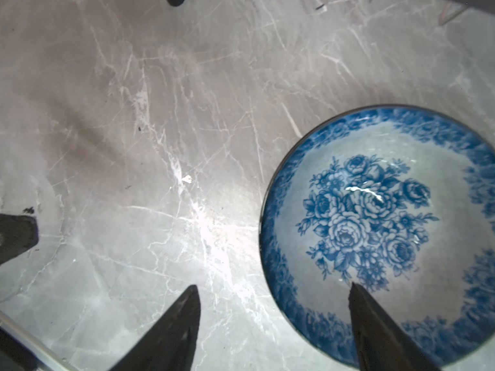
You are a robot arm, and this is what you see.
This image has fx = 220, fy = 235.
- hand lateral shift for the floral bowl at (394, 235) (centimeters; count right as positive): 7.9
- gripper approach distance the floral bowl at (394, 235) (centimeters): 4.6
